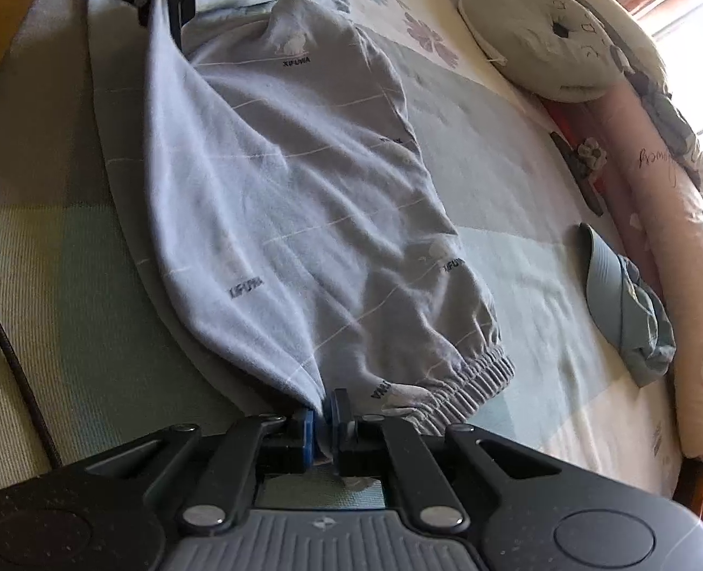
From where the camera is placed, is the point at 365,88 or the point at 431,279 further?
the point at 365,88

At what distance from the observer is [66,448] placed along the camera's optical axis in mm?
106

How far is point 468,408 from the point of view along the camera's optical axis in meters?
0.181

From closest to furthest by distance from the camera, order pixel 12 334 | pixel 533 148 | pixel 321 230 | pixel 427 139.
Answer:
1. pixel 12 334
2. pixel 321 230
3. pixel 427 139
4. pixel 533 148

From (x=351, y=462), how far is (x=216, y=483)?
0.127 feet

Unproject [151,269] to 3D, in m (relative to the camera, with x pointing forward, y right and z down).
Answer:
(0.147, -0.080, -0.007)

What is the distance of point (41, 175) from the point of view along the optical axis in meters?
0.134

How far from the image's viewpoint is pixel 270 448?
9.1cm

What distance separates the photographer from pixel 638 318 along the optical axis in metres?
0.422

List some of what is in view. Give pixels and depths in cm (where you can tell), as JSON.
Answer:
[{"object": "elastic gathered hem", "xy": [471, 388], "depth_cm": 18.5}, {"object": "crumpled blue-grey cap", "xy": [623, 298], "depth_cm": 42.8}, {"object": "long pink bolster", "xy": [682, 239]}]

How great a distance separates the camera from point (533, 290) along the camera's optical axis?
1.099 feet

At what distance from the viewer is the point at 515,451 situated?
0.078 meters

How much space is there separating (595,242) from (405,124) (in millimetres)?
310

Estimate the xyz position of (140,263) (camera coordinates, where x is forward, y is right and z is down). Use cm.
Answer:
(14.7, -8.5, -1.0)

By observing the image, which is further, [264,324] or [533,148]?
[533,148]

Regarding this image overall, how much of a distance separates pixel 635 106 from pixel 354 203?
77.2 cm

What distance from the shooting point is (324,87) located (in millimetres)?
252

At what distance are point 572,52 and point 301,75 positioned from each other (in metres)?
0.624
